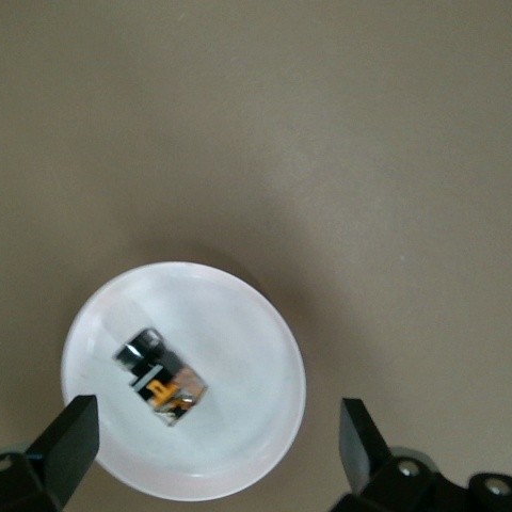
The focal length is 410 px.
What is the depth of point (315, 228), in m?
0.30
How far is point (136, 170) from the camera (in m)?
0.31
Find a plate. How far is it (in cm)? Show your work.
Position in the image: (216, 320)
Edges: (126, 272), (244, 488)
Apparent span = sqrt((244 - 126)^2 + (488 - 272)^2) = 246 px
Real span ≈ 18.3 cm
Distance = focal length * real span / apparent span = 410 * 18.3 / 246 = 30.5 cm
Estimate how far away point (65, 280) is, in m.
0.33
